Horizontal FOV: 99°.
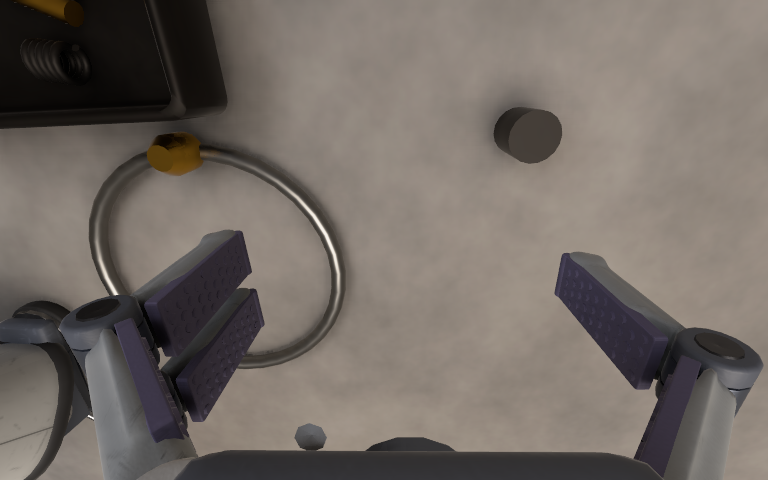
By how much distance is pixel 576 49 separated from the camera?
266 millimetres

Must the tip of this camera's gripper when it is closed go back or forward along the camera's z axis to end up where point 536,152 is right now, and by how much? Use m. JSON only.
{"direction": "forward", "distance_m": 0.125}

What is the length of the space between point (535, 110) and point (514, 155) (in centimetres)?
3.4

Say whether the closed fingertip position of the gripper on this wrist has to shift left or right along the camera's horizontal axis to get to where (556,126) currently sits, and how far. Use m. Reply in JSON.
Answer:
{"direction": "right", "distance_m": 0.123}

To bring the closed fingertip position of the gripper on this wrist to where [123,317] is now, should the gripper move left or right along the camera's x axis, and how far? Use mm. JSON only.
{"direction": "left", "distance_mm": 69}

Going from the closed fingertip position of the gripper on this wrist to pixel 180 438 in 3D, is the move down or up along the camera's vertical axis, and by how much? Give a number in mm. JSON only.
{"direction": "down", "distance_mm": 18}

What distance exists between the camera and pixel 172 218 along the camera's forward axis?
0.34 meters

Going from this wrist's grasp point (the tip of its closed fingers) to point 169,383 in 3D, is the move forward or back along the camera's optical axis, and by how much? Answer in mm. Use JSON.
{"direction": "back", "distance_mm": 39}

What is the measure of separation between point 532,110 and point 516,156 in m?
0.03

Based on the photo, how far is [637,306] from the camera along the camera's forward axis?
0.09 metres

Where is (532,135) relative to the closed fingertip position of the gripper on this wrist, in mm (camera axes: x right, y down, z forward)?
(106, -94, 120)

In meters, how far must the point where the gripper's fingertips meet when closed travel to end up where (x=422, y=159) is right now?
0.20

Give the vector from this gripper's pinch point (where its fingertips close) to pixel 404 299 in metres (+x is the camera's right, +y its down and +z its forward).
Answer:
(0.016, 0.053, 0.241)

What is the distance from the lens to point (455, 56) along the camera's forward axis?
0.27 m

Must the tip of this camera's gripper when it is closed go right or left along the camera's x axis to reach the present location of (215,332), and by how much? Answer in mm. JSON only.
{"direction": "left", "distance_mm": 64}

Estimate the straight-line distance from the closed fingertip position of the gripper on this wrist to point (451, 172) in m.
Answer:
0.20

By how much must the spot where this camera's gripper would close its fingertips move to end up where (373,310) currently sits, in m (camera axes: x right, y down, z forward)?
(-0.020, 0.067, 0.249)

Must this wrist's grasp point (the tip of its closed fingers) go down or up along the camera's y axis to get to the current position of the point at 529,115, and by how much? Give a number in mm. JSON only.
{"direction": "up", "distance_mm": 108}

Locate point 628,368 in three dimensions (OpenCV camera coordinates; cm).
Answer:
(6.8, 3.6, 9.1)

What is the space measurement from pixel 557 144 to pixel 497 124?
5.5cm
